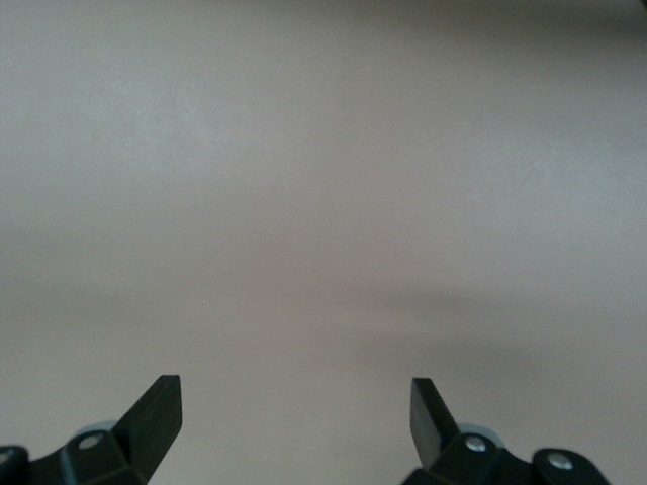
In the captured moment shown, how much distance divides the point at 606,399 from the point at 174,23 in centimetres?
78.9

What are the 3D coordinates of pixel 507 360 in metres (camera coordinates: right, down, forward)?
(0.260, 0.166, 0.555)

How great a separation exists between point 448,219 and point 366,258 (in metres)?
0.123

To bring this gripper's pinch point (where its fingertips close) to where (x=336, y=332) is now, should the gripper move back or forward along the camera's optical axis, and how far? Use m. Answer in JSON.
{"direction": "forward", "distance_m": 0.385}

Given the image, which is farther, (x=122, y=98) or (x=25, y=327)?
(x=25, y=327)

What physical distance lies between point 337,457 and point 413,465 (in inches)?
4.48

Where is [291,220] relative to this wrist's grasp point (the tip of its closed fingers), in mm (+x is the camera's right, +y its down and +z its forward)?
(-36, -91, 365)

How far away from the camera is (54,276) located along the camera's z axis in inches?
20.97

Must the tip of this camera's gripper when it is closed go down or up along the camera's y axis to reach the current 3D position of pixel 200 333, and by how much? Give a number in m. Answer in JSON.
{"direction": "down", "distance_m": 0.066}

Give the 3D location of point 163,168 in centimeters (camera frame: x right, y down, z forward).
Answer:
(-21.6, -10.1, 51.8)

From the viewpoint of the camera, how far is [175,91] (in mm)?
505

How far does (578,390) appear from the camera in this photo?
0.561 m

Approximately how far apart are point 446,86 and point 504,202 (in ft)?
0.571

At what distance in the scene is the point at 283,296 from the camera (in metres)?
0.541

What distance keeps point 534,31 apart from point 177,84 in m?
0.467

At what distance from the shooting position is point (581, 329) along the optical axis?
1.808 feet

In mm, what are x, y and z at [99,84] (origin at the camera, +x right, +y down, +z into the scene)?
(-294, -207, 503)

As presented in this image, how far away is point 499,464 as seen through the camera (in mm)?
99

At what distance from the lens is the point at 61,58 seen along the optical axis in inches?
19.60

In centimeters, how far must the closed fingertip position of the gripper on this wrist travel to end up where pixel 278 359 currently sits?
40.5

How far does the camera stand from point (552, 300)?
0.546m

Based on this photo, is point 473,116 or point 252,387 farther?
point 252,387

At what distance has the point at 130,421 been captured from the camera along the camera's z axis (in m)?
0.117

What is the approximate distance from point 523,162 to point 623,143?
0.136m

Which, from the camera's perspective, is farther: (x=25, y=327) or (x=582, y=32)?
(x=25, y=327)
